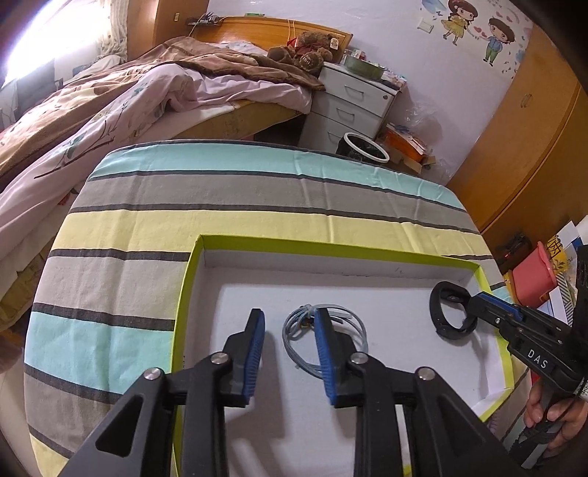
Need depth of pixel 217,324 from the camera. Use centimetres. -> It's roughly 13.0 centimetres from the lens.
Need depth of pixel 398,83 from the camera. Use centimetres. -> It's roughly 90.0 centimetres from the lens.
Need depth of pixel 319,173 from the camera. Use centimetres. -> It's roughly 24.7 centimetres from the lens.
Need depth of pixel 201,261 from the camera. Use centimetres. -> It's roughly 13.3 centimetres from the lens.
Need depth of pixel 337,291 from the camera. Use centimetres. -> It's roughly 16.3 centimetres from the lens.
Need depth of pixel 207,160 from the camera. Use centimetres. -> It's roughly 21.4 centimetres from the lens.
